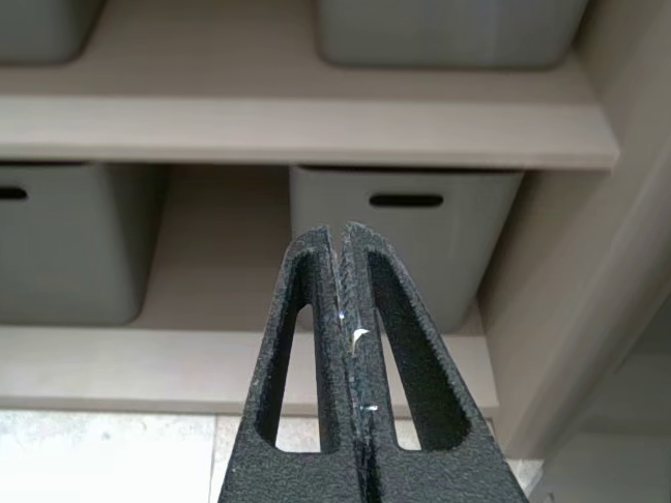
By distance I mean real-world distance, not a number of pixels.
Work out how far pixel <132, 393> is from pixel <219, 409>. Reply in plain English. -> Straight line: 10.7 centimeters.
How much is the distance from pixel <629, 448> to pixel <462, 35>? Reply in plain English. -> ~34.4 centimeters
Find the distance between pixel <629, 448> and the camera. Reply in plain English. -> I'd estimate 49.4 centimeters.
